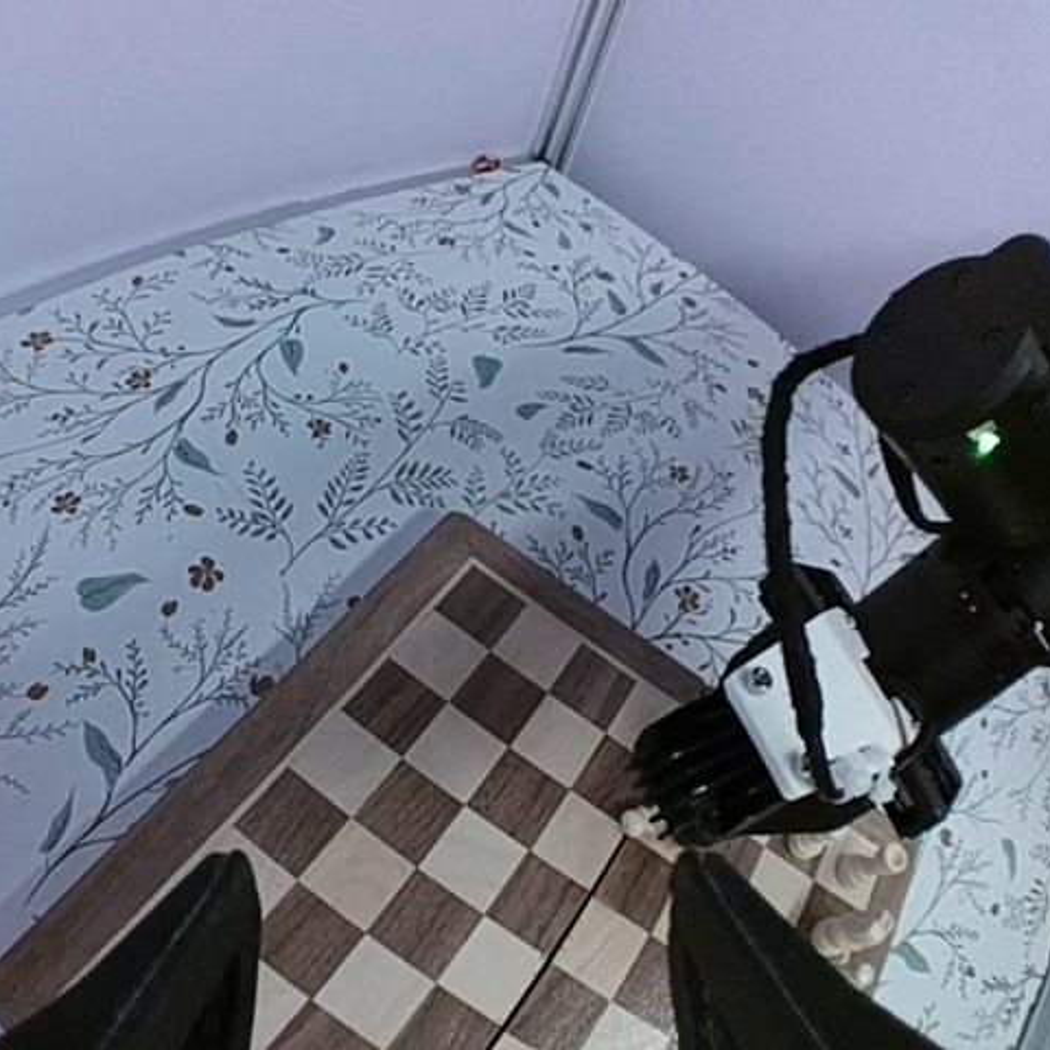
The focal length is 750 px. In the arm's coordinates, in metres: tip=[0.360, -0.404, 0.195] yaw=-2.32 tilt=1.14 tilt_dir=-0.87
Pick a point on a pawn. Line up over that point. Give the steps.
Pawn: pixel (858, 873)
Going straight down, the gripper lands at: (342, 966)
Gap right in the image ≈ 0.215 m
Gap up in the image ≈ 0.028 m
Image right, in the arm's axes = (cos(yaw), sin(yaw)) = (cos(-2.32), sin(-2.32)) = (-0.681, -0.732)
Image up, in the arm's axes = (-sin(yaw), cos(yaw)) = (0.732, -0.681)
Move = gap right × image right + gap up × image up = 0.215 × (-0.681, -0.732) + 0.028 × (0.732, -0.681) = (-0.126, -0.176) m
New position = tip + move = (0.360, -0.404) + (-0.126, -0.176) = (0.234, -0.580) m
Length of the move = √((-0.126)² + (-0.176)²) = 0.216 m
Lined up before moving (within 0.02 m)? 0.216 ≥ 0.02, so no
